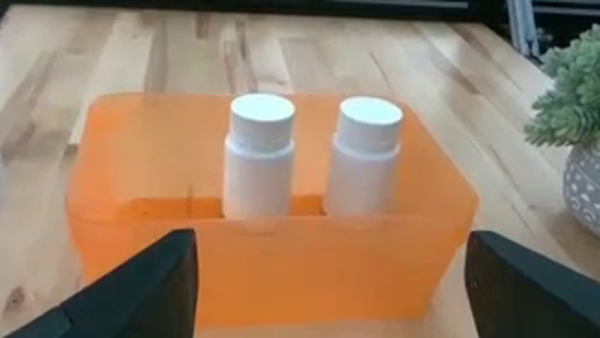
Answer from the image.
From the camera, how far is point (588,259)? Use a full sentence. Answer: The distance from the camera to point (588,259) is 14.5 in.
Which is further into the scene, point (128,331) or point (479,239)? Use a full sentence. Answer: For point (128,331) versus point (479,239), the deeper object is point (479,239).
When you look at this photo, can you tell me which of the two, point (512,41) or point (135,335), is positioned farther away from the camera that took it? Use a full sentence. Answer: Between point (512,41) and point (135,335), the object deeper in the scene is point (512,41).
